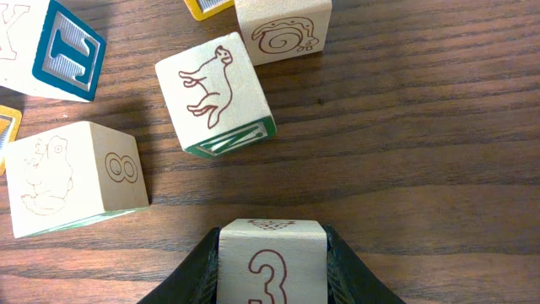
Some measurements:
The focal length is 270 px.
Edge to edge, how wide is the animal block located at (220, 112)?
2.8 centimetres
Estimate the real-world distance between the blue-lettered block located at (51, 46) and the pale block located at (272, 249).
10.3 centimetres
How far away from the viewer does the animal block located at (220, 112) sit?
8.2 centimetres
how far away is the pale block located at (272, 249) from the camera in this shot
7.6 centimetres
